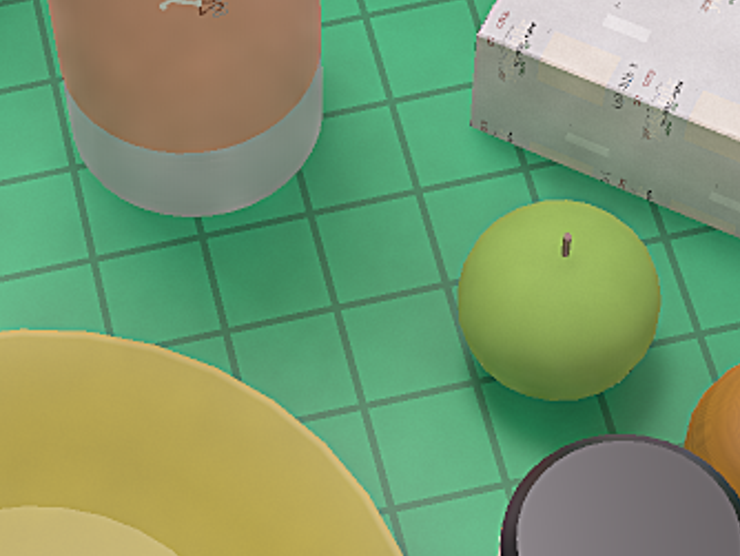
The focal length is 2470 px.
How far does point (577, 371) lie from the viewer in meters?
0.76

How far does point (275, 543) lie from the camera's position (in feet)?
2.50

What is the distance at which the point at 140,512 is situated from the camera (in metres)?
0.77

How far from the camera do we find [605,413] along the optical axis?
2.619 feet

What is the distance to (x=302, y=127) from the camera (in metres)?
0.82
